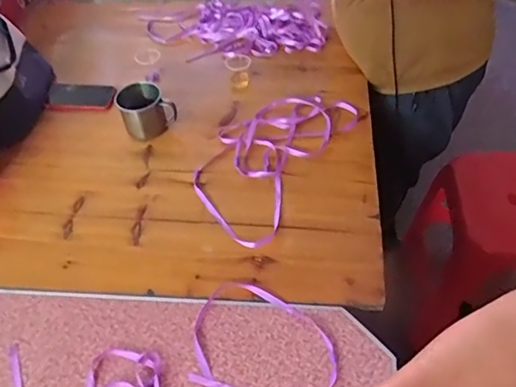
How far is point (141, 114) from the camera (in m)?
0.928
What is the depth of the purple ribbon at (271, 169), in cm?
91.8
